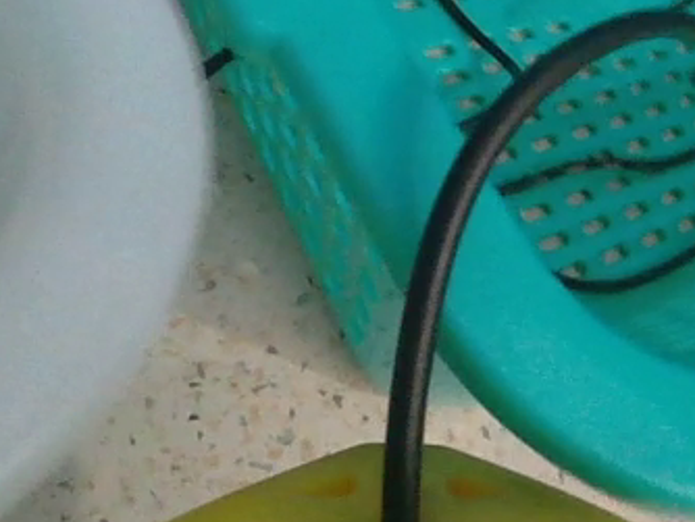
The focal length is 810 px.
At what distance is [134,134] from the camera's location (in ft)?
0.22

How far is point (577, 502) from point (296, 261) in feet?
0.38

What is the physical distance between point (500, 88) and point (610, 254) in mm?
55

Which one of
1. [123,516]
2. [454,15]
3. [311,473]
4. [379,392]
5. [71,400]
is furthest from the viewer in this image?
[454,15]

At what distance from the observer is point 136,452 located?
0.16 m

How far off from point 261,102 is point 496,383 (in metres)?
0.11

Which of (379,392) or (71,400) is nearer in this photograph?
(71,400)

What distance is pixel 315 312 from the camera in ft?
0.59

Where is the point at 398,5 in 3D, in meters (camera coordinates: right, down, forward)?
(0.015, -0.074, 0.228)

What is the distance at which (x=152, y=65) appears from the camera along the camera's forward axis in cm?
7.2

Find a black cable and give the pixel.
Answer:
(431, 258)

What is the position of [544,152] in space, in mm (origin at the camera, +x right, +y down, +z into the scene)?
(54, -30, 217)

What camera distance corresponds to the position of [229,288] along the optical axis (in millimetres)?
179

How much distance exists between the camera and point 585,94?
0.23 metres

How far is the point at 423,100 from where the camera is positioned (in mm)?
78

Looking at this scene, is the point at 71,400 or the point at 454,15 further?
the point at 454,15

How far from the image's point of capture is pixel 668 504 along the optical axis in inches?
2.67

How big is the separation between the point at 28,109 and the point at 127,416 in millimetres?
106
